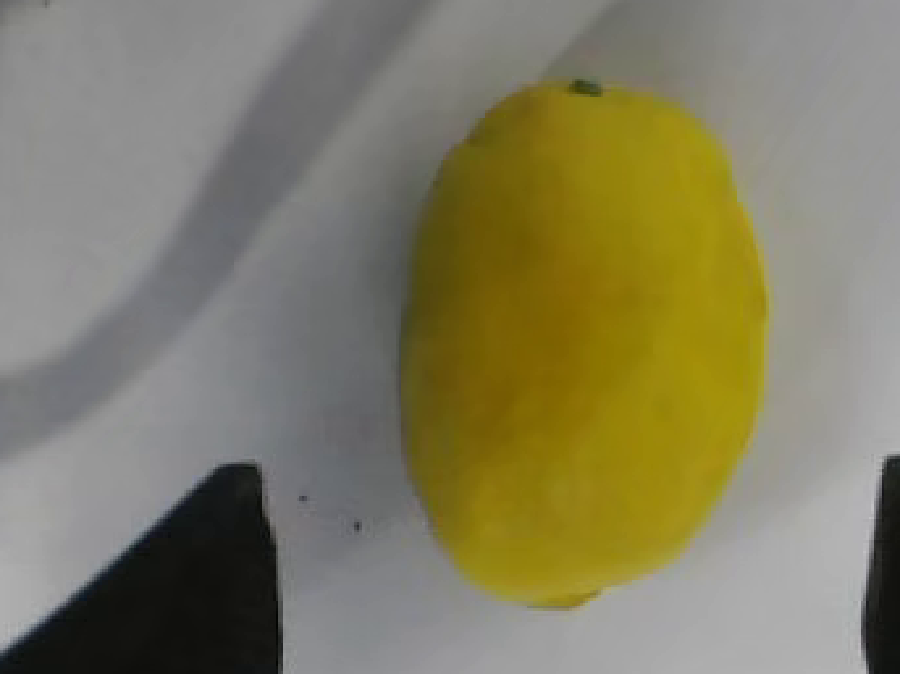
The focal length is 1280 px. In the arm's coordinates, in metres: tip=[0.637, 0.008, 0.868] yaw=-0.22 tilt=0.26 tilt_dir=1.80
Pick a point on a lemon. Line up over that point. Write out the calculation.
Lemon: pixel (583, 342)
Spot straight below the gripper: (595, 416)
Offset right in the image ≈ -0.002 m
Offset up in the image ≈ 0.010 m
Image right, in the arm's axes = (cos(yaw), sin(yaw)) = (cos(-0.22), sin(-0.22)) = (0.976, -0.218)
Image up, in the arm's axes = (-sin(yaw), cos(yaw)) = (0.218, 0.976)
Move = offset right × image right + offset up × image up = -0.002 × (0.976, -0.218) + 0.010 × (0.218, 0.976) = (0.000, 0.010) m
Target = tip + move = (0.637, 0.008) + (0.000, 0.010) = (0.637, 0.018) m
Distance to move = √(0.000² + 0.010²) = 0.010 m
Lined up already (within 0.02 m)? 0.010 < 0.02, so yes
